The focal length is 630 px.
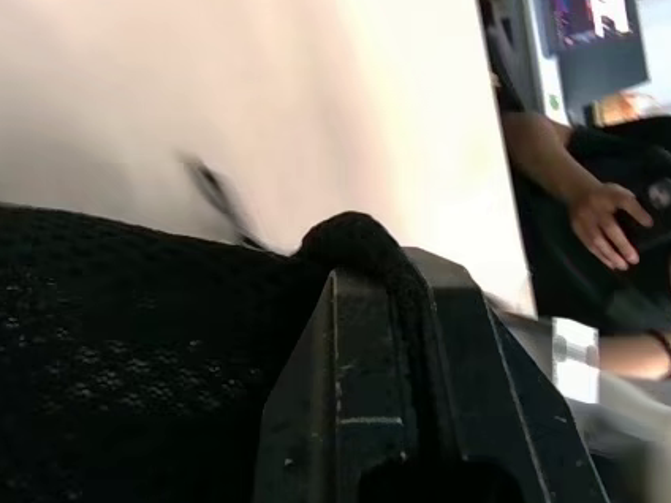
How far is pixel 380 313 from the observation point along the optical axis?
7.3 cm

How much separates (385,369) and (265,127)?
17.6 cm

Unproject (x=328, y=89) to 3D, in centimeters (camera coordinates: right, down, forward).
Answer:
(-0.3, -7.4, 28.2)

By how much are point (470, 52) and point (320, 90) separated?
0.345 m

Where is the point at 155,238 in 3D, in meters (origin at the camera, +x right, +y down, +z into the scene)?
(-0.028, -0.002, 0.097)

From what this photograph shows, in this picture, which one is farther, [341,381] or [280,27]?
[280,27]

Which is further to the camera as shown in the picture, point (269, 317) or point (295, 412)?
point (269, 317)

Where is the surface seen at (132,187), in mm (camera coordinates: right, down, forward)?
(-54, -17, 164)

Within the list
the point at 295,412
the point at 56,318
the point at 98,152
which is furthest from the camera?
the point at 98,152

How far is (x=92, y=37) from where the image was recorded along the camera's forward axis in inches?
6.25

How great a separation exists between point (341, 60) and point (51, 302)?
0.239m

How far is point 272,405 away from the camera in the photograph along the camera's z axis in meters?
0.064

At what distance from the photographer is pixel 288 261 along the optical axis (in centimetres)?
9.9

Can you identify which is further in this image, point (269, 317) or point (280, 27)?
point (280, 27)

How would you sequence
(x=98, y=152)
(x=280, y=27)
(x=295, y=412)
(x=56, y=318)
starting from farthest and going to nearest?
(x=280, y=27) → (x=98, y=152) → (x=56, y=318) → (x=295, y=412)

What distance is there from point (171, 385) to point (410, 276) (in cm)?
3.4

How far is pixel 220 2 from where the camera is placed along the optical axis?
0.215m

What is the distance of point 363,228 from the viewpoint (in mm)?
89

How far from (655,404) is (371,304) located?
9.8 centimetres

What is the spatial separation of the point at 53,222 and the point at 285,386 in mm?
49

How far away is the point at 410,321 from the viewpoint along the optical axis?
7.2cm

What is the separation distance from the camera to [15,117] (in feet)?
0.439

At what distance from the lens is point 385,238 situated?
8.6cm
